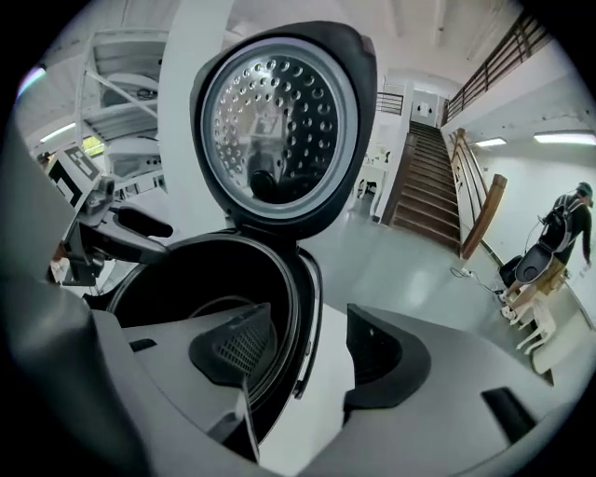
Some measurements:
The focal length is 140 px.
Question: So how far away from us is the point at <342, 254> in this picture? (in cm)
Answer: Close to 146.3 cm.

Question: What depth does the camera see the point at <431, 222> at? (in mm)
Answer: Looks like 1748 mm.

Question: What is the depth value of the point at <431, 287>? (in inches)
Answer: About 43.1 in.

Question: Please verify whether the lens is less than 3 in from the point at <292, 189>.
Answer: no

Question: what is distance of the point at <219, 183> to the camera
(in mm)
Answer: Estimated at 205 mm.

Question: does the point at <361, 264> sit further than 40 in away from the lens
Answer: yes

